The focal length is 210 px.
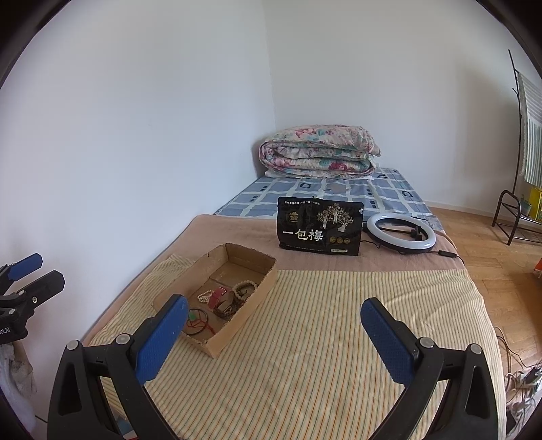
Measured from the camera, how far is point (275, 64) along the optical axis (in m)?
1.293

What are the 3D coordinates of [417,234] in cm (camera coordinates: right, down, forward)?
(47.0, -0.4, 56.0)

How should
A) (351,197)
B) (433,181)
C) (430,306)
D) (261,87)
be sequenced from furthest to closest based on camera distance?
(433,181)
(261,87)
(351,197)
(430,306)

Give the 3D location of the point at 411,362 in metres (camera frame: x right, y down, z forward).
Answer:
(0.054, 0.049, 0.056)

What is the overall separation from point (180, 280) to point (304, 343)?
0.301 meters

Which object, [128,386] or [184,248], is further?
[184,248]

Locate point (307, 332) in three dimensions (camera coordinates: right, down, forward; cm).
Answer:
(6.7, 18.3, 36.2)

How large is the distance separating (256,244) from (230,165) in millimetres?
586

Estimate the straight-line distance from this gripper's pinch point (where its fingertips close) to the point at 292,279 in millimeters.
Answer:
373

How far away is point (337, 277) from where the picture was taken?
1.574ft

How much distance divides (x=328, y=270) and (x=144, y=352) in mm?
479

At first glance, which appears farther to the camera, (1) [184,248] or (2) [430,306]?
(1) [184,248]

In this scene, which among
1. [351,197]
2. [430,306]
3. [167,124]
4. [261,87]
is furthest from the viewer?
[261,87]

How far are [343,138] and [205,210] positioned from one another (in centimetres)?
85.3

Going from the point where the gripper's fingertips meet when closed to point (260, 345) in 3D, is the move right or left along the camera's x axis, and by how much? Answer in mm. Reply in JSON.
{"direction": "left", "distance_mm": 24}

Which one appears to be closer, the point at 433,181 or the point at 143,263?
the point at 143,263

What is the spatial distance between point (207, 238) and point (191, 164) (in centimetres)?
32.0

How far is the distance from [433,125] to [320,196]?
1301mm

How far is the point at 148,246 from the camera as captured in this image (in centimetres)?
60.2

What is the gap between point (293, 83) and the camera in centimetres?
135.3

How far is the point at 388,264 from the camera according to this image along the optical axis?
499 mm

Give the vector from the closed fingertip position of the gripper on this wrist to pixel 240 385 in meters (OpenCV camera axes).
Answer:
(-0.055, 0.213, 0.150)

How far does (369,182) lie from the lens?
3.668ft

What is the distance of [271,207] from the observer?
0.900m

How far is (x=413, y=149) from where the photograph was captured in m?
1.312

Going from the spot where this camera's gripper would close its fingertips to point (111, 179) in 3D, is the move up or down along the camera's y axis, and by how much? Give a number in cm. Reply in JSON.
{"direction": "up", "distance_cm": 19.3}

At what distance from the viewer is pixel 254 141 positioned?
1.268m
